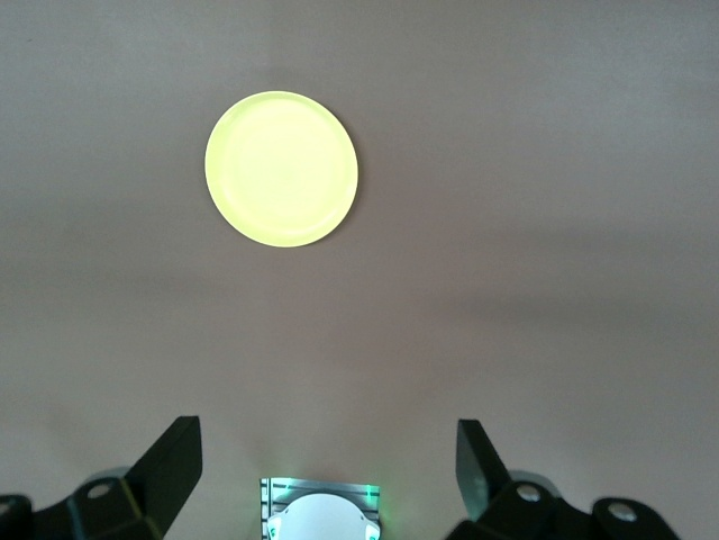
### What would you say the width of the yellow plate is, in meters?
About 0.186 m.

